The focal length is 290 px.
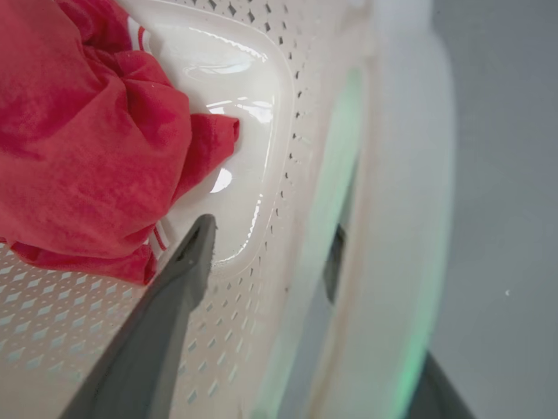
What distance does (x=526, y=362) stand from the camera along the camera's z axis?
0.739 feet

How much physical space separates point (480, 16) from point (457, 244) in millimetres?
142

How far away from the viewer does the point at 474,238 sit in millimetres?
204

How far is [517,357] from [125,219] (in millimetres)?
305

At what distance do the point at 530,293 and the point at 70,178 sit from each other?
31.3cm

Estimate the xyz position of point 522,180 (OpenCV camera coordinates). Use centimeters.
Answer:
(15.6, -1.9, 19.0)

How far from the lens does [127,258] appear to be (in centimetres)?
21.4

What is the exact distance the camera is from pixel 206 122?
201 millimetres

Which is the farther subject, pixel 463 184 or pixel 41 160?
pixel 463 184

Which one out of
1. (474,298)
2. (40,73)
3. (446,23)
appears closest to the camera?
(40,73)

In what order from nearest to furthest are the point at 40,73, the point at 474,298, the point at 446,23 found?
the point at 40,73
the point at 446,23
the point at 474,298

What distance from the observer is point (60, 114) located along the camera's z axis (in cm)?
14.6

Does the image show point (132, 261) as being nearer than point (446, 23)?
No

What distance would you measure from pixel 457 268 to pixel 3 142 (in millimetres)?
289

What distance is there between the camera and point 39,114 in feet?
0.46

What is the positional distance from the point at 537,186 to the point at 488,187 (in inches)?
1.21

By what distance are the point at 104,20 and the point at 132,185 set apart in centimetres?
11.2

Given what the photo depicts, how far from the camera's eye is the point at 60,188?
154 mm

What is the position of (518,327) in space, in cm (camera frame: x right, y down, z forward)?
(17.7, 8.8, 21.8)

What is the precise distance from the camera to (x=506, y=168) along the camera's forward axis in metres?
0.19

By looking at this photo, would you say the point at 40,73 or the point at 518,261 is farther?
the point at 518,261

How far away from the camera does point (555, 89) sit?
0.573ft

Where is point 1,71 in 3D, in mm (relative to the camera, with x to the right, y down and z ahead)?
(-138, -69, 129)
